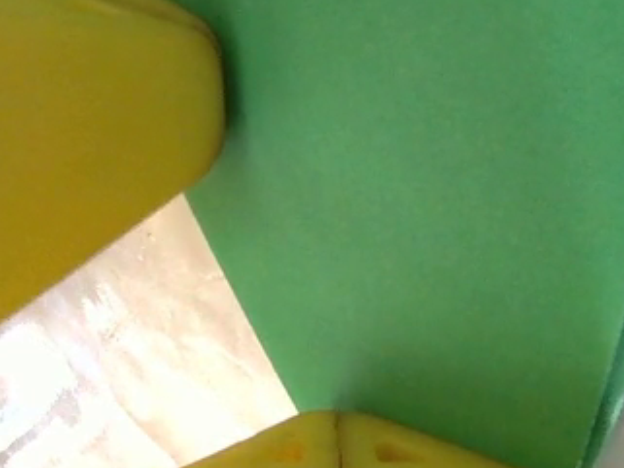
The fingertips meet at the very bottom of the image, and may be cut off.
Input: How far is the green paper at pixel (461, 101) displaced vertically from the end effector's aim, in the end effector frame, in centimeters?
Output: 4.9 centimetres up
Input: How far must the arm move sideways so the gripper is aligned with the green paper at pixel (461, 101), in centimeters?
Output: 1.0 centimetres right
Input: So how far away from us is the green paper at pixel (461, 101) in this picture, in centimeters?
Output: 6.5 centimetres
